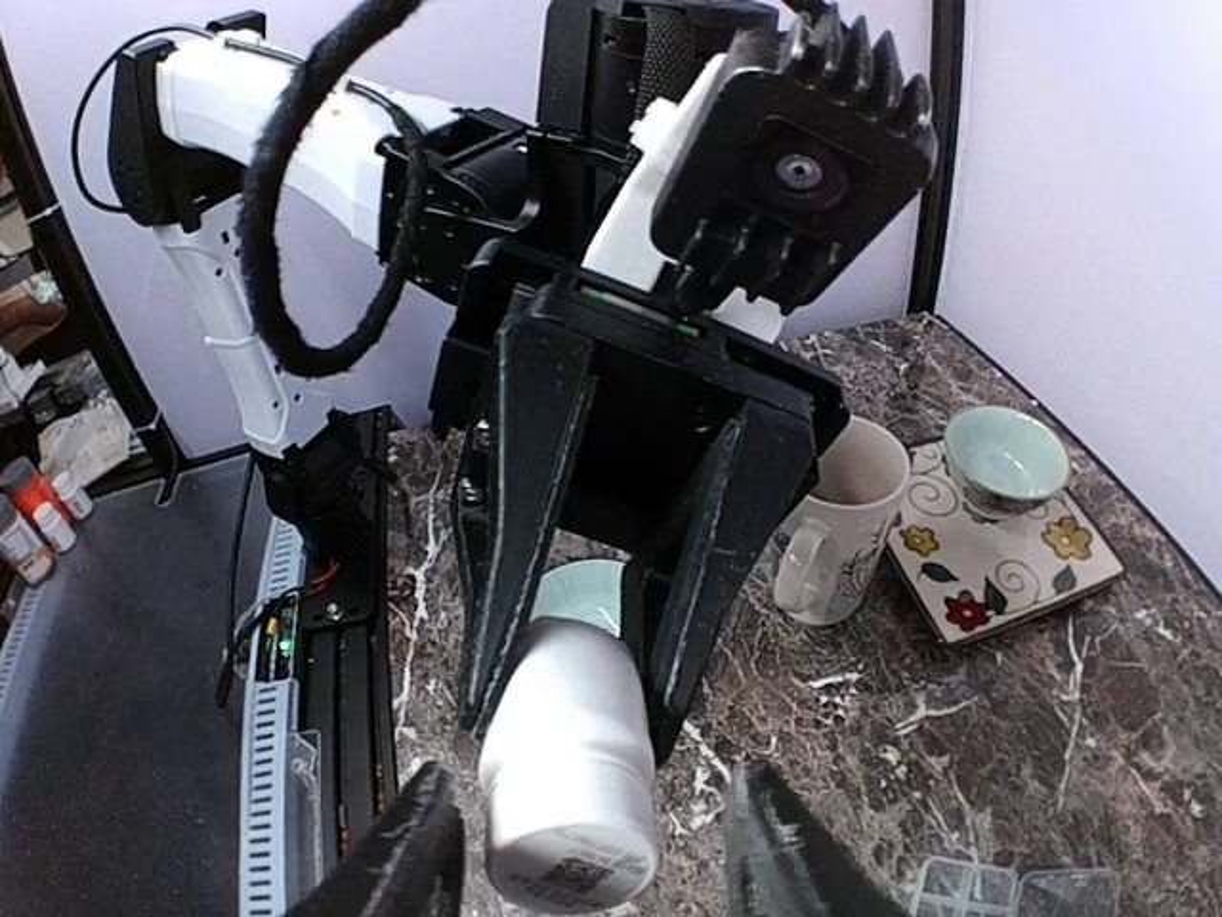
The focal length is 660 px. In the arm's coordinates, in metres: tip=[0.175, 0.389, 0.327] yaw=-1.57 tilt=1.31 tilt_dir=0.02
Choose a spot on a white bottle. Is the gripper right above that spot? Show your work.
White bottle: at (566, 763)
Going straight down, the gripper lands at: (595, 792)
Offset right in the image ≈ -0.003 m
Offset up in the image ≈ 0.001 m
Image right, in the arm's axes = (cos(yaw), sin(yaw)) = (cos(-1.57), sin(-1.57)) = (0.001, -1.000)
Image up, in the arm's axes = (-sin(yaw), cos(yaw)) = (1.000, 0.001)
Move = offset right · image right + offset up · image up = -0.003 · (0.001, -1.000) + 0.001 · (1.000, 0.001) = (0.001, 0.003) m
Goal = tip + move = (0.175, 0.389) + (0.001, 0.003) = (0.176, 0.392) m
Length of the move = √(0.001² + 0.003²) = 0.003 m
Lined up (within 0.02 m)? 0.003 < 0.02, so yes
